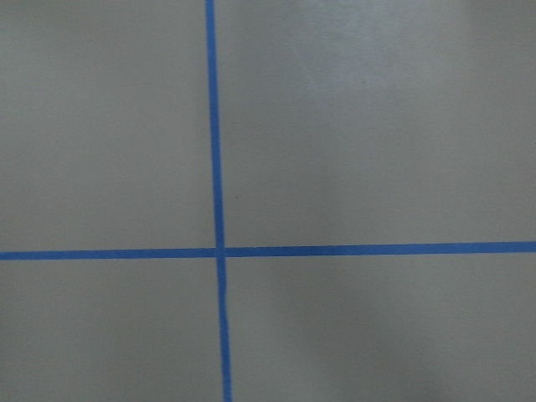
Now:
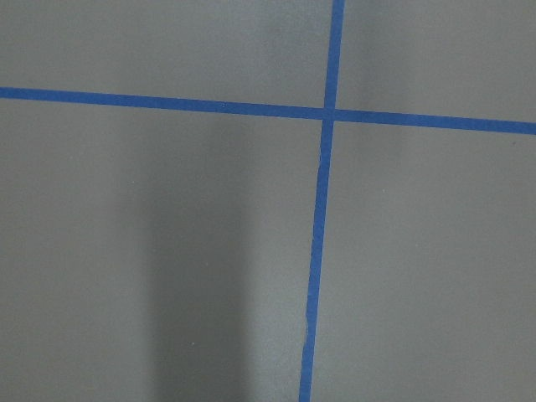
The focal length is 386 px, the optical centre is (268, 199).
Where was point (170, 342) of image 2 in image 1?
out of view
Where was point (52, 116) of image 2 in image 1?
[370, 268]
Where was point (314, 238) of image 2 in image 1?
out of view
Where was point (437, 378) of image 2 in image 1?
out of view
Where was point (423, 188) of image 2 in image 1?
out of view
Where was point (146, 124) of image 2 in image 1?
[466, 268]
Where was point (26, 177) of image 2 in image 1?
[349, 326]
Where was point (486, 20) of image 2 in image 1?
out of view
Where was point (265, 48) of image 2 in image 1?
out of view
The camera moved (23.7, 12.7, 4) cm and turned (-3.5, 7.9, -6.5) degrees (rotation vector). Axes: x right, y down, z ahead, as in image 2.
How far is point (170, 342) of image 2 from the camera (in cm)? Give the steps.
Same point in image 1: out of view, so can't triangulate
Depth ≈ 35.9 cm
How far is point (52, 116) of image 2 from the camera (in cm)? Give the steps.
Same point in image 1: (370, 268)
Lens distortion: small
Corrected for the turn = (370, 268) rotated by (3.5, -7.9, 6.5) degrees = (307, 250)
Disparity in x = 307 - 52 = 255 px
Pixels from centre = 307 - 268 = 39 px
Depth = (focal length * move right - pixels from centre * move ahead) / disparity = (386 * 23.7 - 39 * 4) / 255 = (9148.2 - 156) / 255 = 8992.2 / 255 = 35.3 cm
